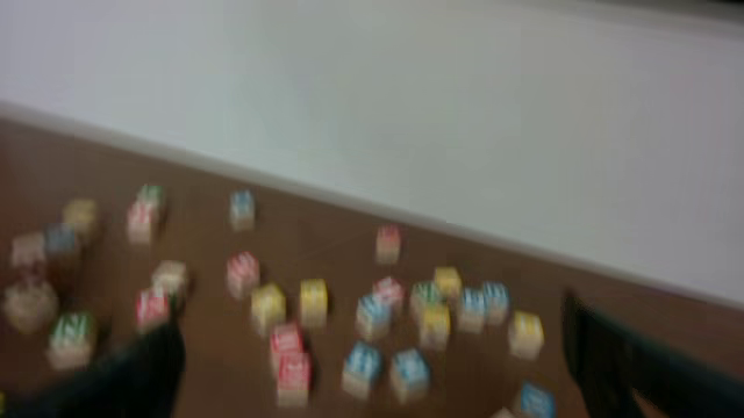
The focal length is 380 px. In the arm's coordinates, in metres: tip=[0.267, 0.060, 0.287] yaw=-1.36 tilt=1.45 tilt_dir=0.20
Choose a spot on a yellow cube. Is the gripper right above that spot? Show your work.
Yellow cube: pixel (448, 282)
Where the gripper would land: below the picture
Gap right in the picture ≈ 0.137 m
Gap up in the picture ≈ 0.318 m
Picture right, in the arm's axes = (cos(yaw), sin(yaw)) = (cos(-1.36), sin(-1.36)) = (0.209, -0.978)
Picture up, in the arm's axes = (-sin(yaw), cos(yaw)) = (0.978, 0.209)
Move = gap right * picture right + gap up * picture up = 0.137 * (0.209, -0.978) + 0.318 * (0.978, 0.209) = (0.340, -0.068) m
Target = tip + move = (0.267, 0.060) + (0.340, -0.068) = (0.607, -0.008) m
Length of the move = sqrt(0.340^2 + (-0.068)^2) = 0.347 m
Lined up (within 0.02 m)? 0.347 >= 0.02, so no
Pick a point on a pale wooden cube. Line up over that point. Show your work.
Pale wooden cube: pixel (526, 329)
Where the gripper would land: below the picture
Gap right in the picture ≈ 0.224 m
Gap up in the picture ≈ 0.254 m
Picture right, in the arm's axes = (cos(yaw), sin(yaw)) = (cos(-1.36), sin(-1.36)) = (0.209, -0.978)
Picture up, in the arm's axes = (-sin(yaw), cos(yaw)) = (0.978, 0.209)
Move = gap right * picture right + gap up * picture up = 0.224 * (0.209, -0.978) + 0.254 * (0.978, 0.209) = (0.295, -0.166) m
Target = tip + move = (0.267, 0.060) + (0.295, -0.166) = (0.562, -0.106) m
Length of the move = sqrt(0.295^2 + (-0.166)^2) = 0.338 m
Lined up to begin with (within 0.02 m)? 0.338 >= 0.02, so no
